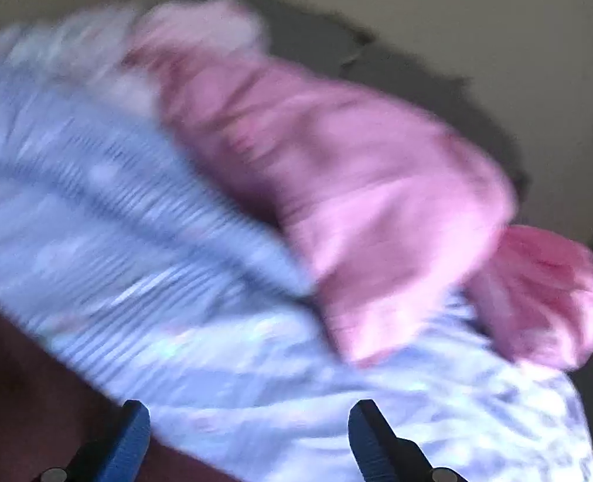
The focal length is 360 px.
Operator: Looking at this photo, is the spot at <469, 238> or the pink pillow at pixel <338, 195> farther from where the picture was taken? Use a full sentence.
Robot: Of the spot at <469, 238> and the pink pillow at pixel <338, 195>, the camera is farther from the spot at <469, 238>.
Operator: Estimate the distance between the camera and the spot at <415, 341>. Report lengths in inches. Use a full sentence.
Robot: The camera sees the spot at <415, 341> at a depth of 12.8 inches.
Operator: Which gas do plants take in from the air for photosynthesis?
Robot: Carbon dioxide
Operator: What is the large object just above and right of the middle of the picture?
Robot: A pink pillow
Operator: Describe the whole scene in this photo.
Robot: The blurry, tilted photo shows a bed with pale blue striped bedding and pink pillows. A dark headboard-like shape stands behind them against a plain greyish wall. Two gripper fingers show at the bottom edge.
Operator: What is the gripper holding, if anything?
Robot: The gripper isn't holding anything; there is nothing clasped between its fingers.
